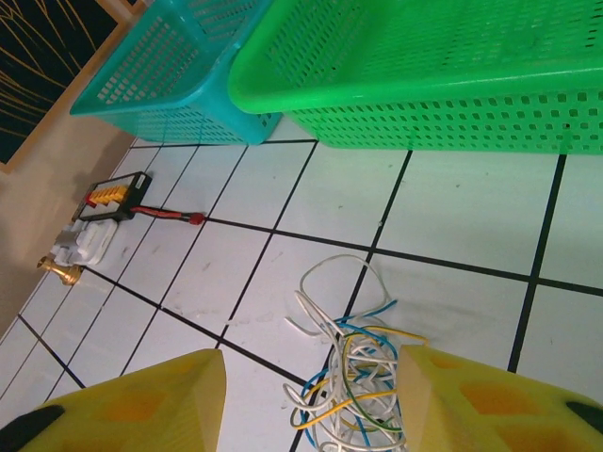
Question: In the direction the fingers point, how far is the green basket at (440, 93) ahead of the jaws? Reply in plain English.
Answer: The along-axis distance from the fingertips to the green basket at (440, 93) works out to 4.5 inches.

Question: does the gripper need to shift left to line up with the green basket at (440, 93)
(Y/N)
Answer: N

